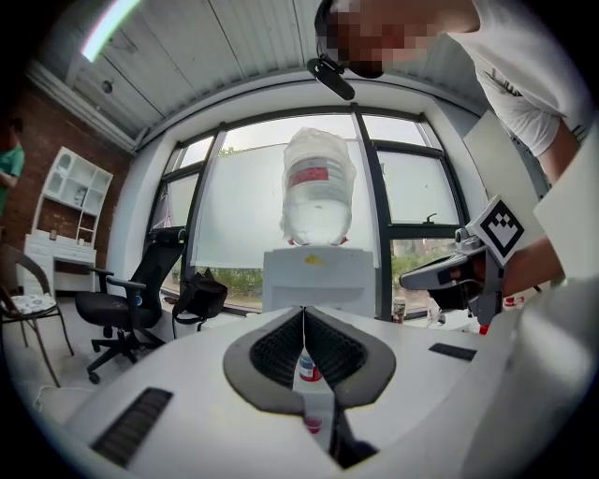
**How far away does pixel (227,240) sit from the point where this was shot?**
Approx. 117.0 centimetres.

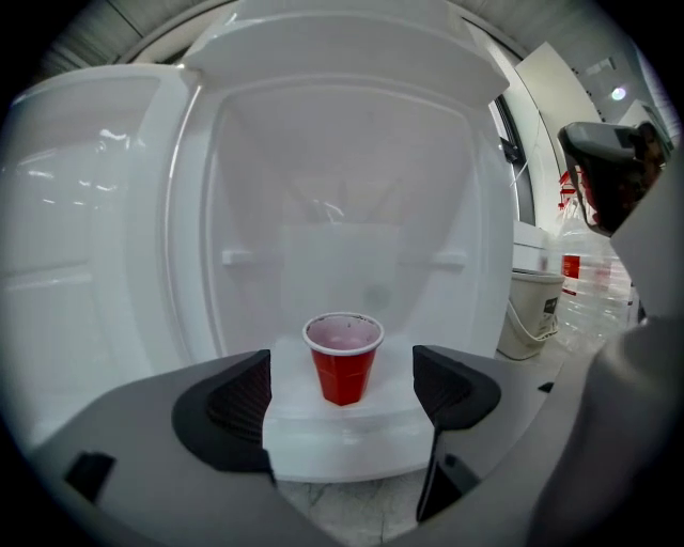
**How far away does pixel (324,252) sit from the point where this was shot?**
Approx. 35.7 centimetres.

